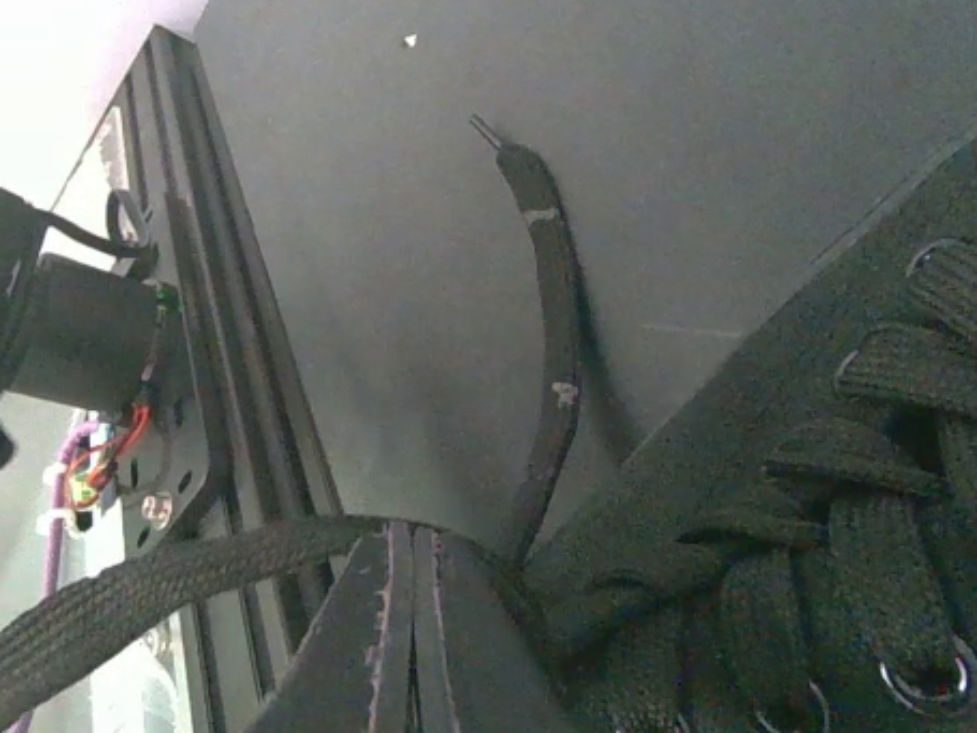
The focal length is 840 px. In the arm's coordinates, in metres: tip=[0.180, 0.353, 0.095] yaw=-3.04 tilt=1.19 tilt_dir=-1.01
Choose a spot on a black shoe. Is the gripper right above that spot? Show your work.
Black shoe: pixel (819, 594)
Going straight down, the gripper lands at: (569, 605)
Offset right in the picture ~ 0.029 m
Offset up in the picture ~ -0.002 m
Picture right, in the arm's axes = (cos(yaw), sin(yaw)) = (cos(-3.04), sin(-3.04)) = (-0.995, -0.101)
Picture up, in the arm's axes = (-sin(yaw), cos(yaw)) = (0.101, -0.995)
Move = offset right * picture right + offset up * picture up = 0.029 * (-0.995, -0.101) + (-0.002) * (0.101, -0.995) = (-0.029, -0.001) m
Goal = tip + move = (0.180, 0.353) + (-0.029, -0.001) = (0.151, 0.352) m
Length of the move = sqrt((-0.029)**2 + (-0.001)**2) = 0.029 m
Lined up (within 0.02 m)? 0.029 >= 0.02, so no
